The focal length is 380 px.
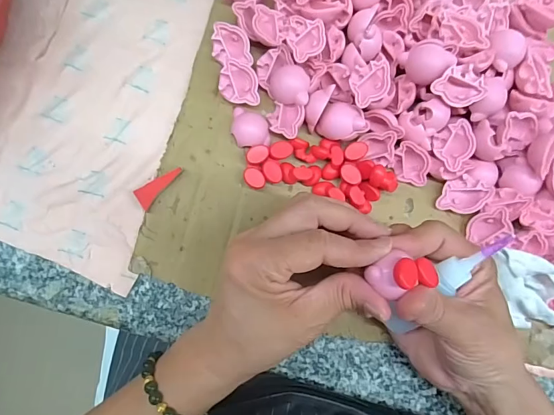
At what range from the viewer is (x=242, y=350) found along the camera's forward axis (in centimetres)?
21.5

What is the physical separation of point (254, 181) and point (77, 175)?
133 millimetres

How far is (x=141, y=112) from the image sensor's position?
29.2 cm

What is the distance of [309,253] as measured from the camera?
205 mm

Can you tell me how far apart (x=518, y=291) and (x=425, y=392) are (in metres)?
0.100

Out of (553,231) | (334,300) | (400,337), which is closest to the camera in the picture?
(334,300)

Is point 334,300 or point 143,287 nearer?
point 334,300

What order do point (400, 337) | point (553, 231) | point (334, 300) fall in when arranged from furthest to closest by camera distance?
1. point (553, 231)
2. point (400, 337)
3. point (334, 300)

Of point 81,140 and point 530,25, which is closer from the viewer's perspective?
point 81,140

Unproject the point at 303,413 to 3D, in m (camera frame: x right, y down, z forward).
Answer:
(0.021, 0.168, 0.315)

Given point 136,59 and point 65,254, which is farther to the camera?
point 136,59

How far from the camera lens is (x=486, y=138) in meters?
0.284

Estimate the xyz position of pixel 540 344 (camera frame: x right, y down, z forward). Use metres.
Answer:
(0.199, 0.104, 0.304)

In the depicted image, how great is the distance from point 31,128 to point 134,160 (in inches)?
3.20

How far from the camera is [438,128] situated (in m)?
0.290

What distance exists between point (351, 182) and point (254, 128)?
0.269 feet

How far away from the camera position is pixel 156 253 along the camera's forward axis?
275mm

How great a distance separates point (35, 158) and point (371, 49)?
263mm

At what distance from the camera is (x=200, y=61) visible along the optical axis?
298 millimetres

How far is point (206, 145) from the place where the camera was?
28.8 centimetres

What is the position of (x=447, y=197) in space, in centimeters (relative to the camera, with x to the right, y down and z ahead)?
(12.9, -0.8, 30.1)

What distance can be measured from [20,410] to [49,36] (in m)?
1.387

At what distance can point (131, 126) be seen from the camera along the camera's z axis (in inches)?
11.37
